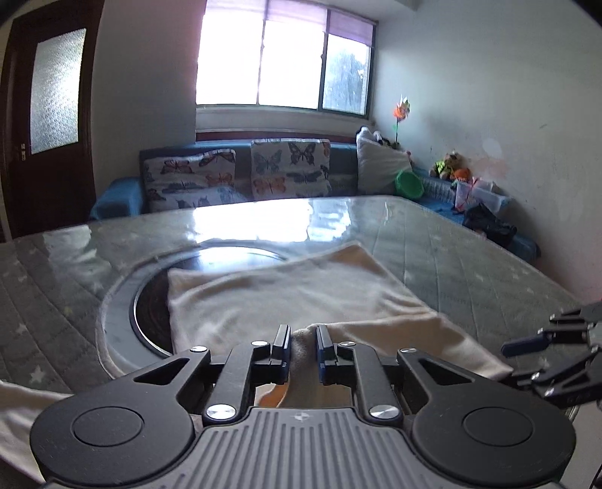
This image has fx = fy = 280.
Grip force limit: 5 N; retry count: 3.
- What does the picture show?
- A robot gripper is holding a piece of cream cloth over a grey patterned table, with a sofa, a window and some toys in the background.
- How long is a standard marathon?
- A standard marathon is about 42.2 kilometres long.
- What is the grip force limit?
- 5 N
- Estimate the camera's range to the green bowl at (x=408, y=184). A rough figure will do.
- 2.1 metres
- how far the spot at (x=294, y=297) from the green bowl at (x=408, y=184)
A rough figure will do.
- 2.1 metres
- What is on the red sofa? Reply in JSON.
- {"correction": "the sofa is blue, not red", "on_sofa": "cushions with butterfly patterns"}
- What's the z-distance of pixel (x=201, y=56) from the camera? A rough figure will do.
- 2.0 metres
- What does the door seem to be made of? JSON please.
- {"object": "door", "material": "dark wood with a textured glass panel"}
